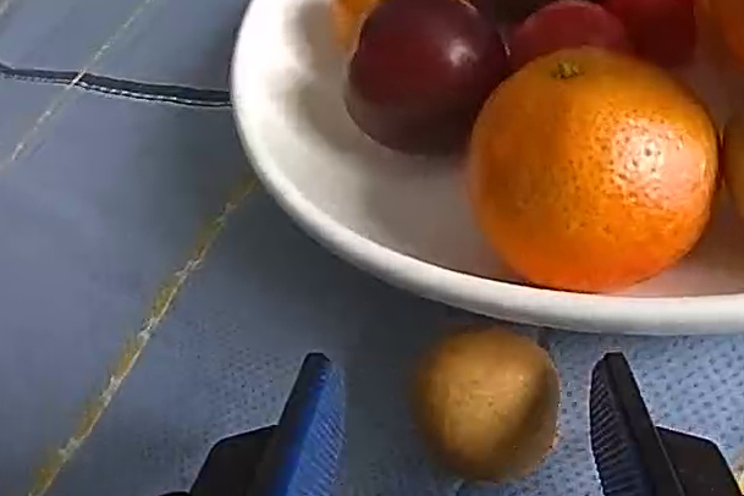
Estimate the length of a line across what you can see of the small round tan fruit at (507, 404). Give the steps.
True size ≈ 2.6 cm
Edges: (413, 404), (558, 404)
Size in the image = 558 - 413 = 145 px
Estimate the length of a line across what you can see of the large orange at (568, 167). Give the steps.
True size ≈ 4.4 cm
Edges: (468, 153), (715, 188)
Size in the image = √((715 - 468)² + (188 - 153)²) = 249 px
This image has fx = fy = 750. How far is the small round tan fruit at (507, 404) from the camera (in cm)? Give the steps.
Depth = focal length · true size / size in the image = 750 · 2.6 / 145 = 13.4 cm
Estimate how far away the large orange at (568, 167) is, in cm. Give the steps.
Depth = focal length · true size / size in the image = 750 · 4.4 / 249 = 13.3 cm
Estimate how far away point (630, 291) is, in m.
0.13
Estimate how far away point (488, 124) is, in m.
0.14
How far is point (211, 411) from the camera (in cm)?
17.0
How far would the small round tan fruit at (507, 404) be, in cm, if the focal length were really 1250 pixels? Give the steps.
Depth = focal length · true size / size in the image = 1250 · 2.6 / 145 = 22.4 cm
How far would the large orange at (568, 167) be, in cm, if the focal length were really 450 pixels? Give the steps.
Depth = focal length · true size / size in the image = 450 · 4.4 / 249 = 8.0 cm
